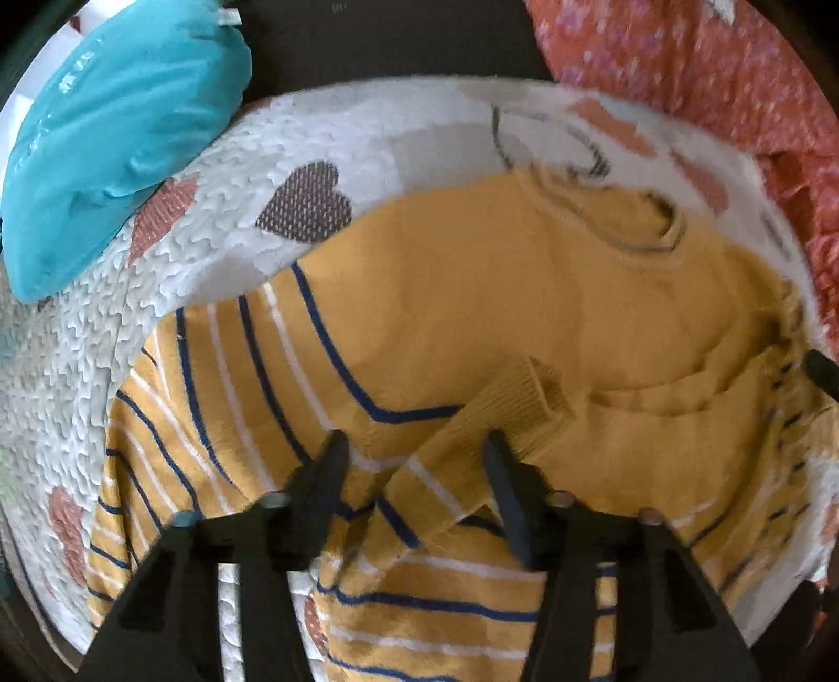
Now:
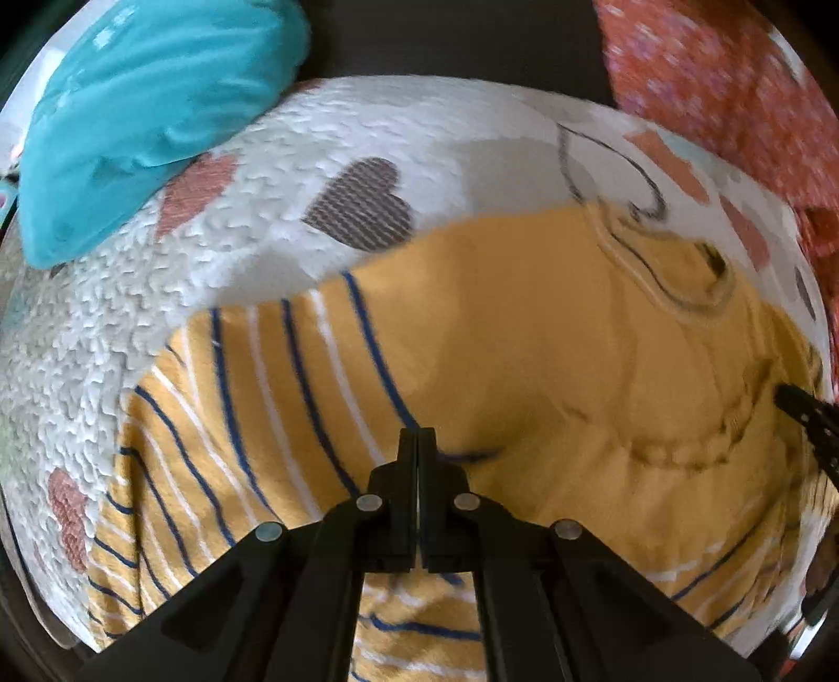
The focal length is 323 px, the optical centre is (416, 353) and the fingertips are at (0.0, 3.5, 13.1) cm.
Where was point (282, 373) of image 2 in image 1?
[239, 357]
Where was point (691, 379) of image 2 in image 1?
[652, 322]
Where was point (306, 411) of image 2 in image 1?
[261, 388]
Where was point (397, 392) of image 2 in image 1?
[343, 364]
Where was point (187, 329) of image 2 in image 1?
[157, 329]
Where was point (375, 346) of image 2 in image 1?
[322, 325]
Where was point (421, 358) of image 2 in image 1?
[363, 330]
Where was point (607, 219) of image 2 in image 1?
[539, 180]
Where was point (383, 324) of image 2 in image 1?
[328, 304]
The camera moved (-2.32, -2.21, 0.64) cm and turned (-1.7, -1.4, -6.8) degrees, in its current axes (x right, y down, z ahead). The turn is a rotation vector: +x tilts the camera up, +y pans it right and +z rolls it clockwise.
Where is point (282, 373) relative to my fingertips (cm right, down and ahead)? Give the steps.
In image 1: (239, 357)
Lens distortion: significant, but it mostly cancels in the depth
Without the rotation = (239, 357) rotated by (1.7, 1.4, 6.8) degrees = (250, 327)
Shift in y = 327 − 373 = -46 px
Pixels from centre = 327 − 353 = -26 px
Depth = (focal length × move down − pixels from centre × move ahead) / shift = (323 × (-2.21) − (-26) × 0.64) / (-46) = (-713.83 − (-16.64)) / (-46) = -697.19 / (-46) = 15.2 cm
Right of the camera ≈ -6.7 cm
Down from the camera ≈ 1.0 cm
Offset = (right, down, depth) − fingertips = (-6.7, 1.0, 15.2) − (0.0, 3.5, 13.1) = (-6.7, -2.5, 2.1) cm
Between the fingers? no
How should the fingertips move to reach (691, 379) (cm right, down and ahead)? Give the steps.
In image 1: (652, 322)
Lens distortion: too large to triangulate
Depth by eye ≈ 13.8 cm
Right of the camera ≈ 16.1 cm
Down from the camera ≈ 1.5 cm
Offset = (right, down, depth) − fingertips = (16.1, 1.5, 13.8) − (0.0, 3.5, 13.1) = (16.1, -2.0, 0.7) cm
Between the fingers? no
